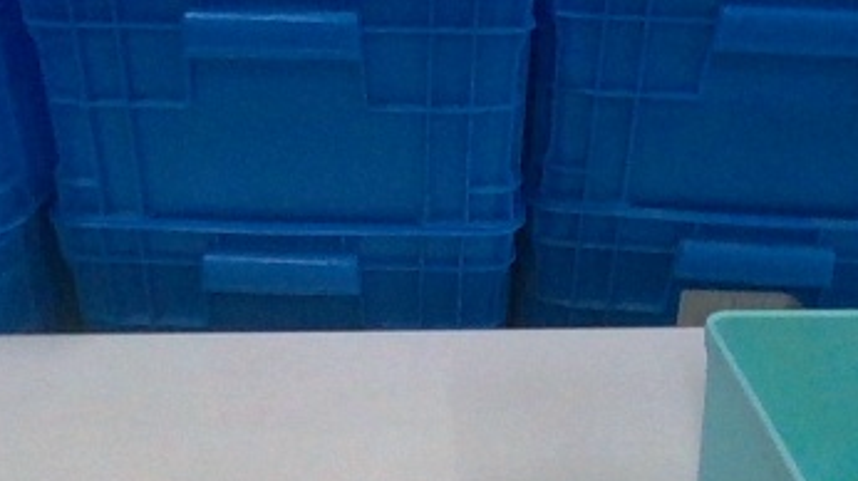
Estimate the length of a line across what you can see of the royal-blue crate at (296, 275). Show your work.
True span ≈ 29.1 cm
Opposite edges: (72, 273), (506, 278)
Apparent span = √((506 - 72)² + (278 - 273)²) = 434 px
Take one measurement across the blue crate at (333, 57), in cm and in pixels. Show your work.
True span ≈ 28.8 cm
Opposite edges: (43, 57), (526, 57)
Apparent span = 526 - 43 = 483 px
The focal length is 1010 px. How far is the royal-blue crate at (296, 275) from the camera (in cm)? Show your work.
Depth = focal length × true span / apparent span = 1010 × 29.1 / 434 = 67.7 cm
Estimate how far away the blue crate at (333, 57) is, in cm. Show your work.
Depth = focal length × true span / apparent span = 1010 × 28.8 / 483 = 60.2 cm
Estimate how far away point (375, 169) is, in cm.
63.3
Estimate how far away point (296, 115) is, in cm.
61.3
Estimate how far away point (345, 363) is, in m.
0.602
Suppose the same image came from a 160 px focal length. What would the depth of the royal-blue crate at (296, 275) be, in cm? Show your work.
Depth = focal length × true span / apparent span = 160 × 29.1 / 434 = 10.7 cm
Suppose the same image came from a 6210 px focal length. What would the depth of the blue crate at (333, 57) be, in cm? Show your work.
Depth = focal length × true span / apparent span = 6210 × 28.8 / 483 = 370.3 cm
